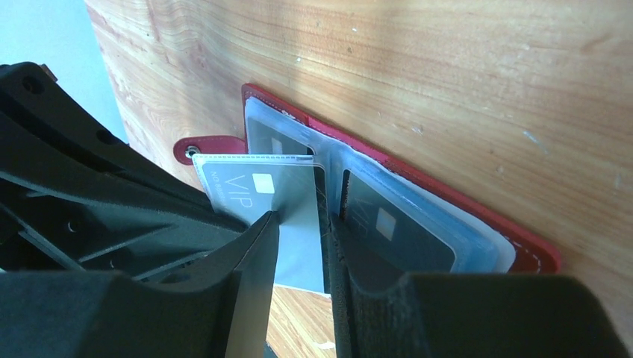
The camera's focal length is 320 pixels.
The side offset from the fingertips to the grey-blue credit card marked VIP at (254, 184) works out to 2.0 centimetres left.
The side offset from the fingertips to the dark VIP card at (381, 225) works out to 3.1 centimetres right.
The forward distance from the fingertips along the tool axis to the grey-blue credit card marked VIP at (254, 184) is 0.7 centimetres.
